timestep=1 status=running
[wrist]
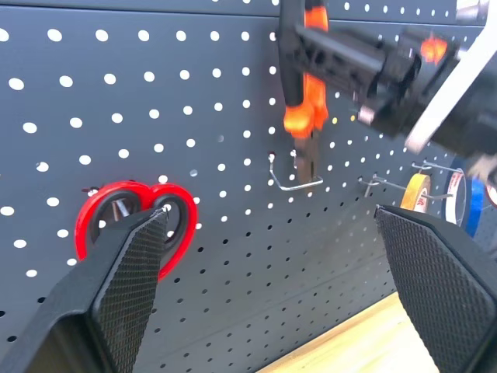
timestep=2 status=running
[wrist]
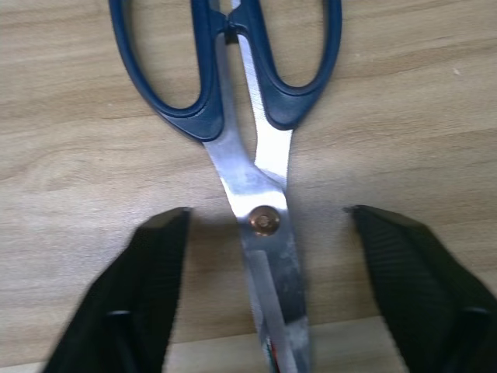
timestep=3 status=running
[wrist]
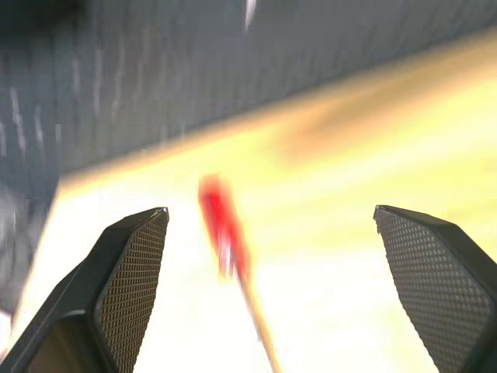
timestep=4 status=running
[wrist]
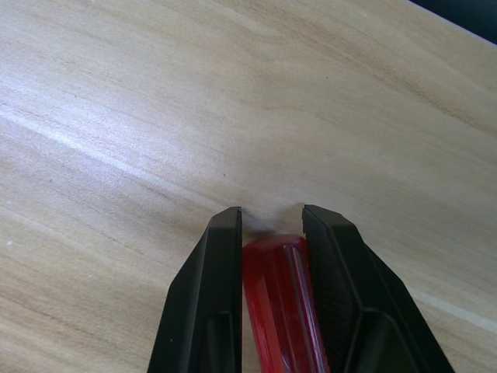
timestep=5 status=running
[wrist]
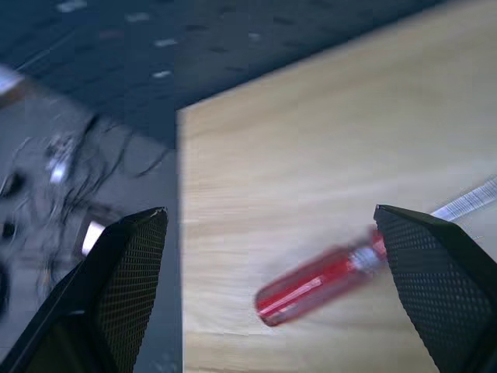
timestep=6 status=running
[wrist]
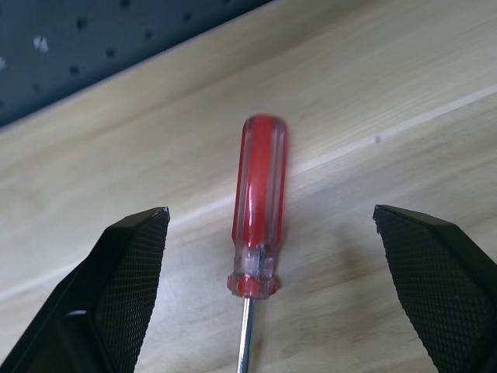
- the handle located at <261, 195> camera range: 145 millimetres
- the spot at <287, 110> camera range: 166 millimetres
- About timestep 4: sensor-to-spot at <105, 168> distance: 105 millimetres
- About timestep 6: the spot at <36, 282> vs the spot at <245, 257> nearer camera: the spot at <245, 257>
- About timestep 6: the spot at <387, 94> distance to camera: 156 millimetres
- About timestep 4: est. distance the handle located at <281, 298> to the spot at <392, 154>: 65 millimetres
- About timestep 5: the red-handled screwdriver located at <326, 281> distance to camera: 171 millimetres
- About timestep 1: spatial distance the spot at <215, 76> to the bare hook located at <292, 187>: 124 millimetres
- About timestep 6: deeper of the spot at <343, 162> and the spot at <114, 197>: the spot at <114, 197>
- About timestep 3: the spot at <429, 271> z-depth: 74 millimetres
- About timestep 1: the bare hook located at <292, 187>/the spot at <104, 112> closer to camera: the spot at <104, 112>
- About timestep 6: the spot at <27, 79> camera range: 176 millimetres
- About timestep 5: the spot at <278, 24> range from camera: 198 millimetres
